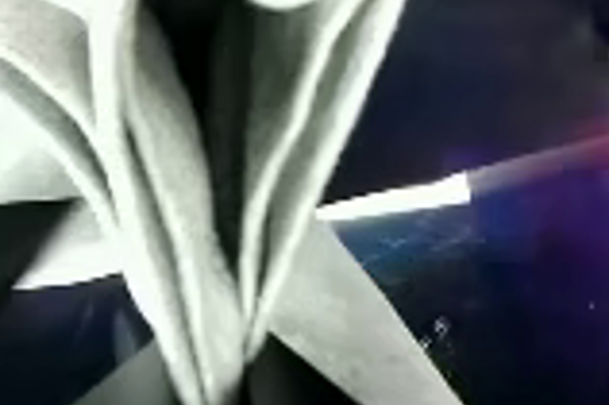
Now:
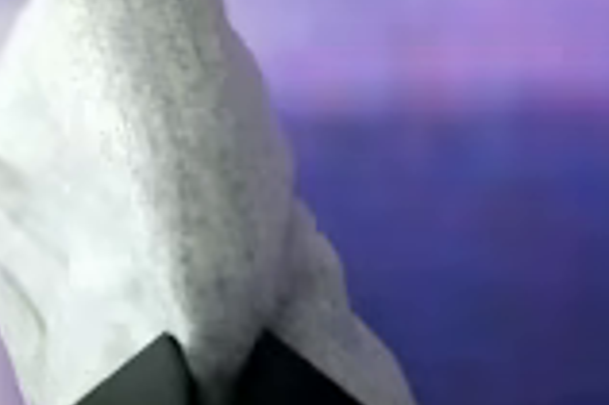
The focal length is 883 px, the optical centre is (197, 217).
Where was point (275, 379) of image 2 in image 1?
on the gripper
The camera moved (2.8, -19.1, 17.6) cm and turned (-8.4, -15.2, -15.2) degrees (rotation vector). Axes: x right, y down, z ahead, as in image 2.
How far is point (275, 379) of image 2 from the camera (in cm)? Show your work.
Match in image 1: it moves with the camera, so can't triangulate
Depth by eye ≈ 13.2 cm
